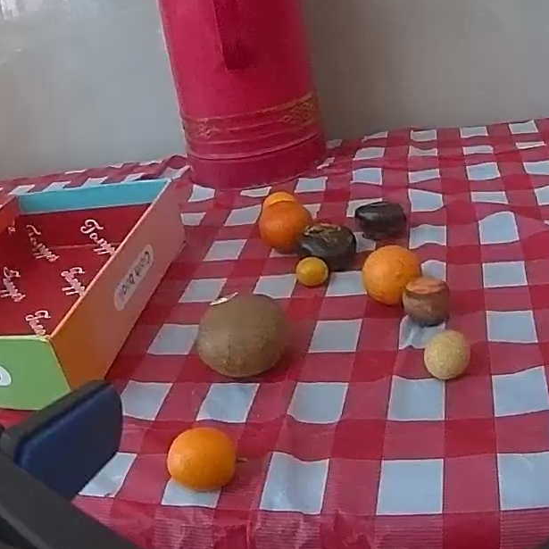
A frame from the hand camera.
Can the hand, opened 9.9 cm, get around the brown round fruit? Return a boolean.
True
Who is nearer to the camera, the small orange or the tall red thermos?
The small orange
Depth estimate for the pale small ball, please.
35.0 cm
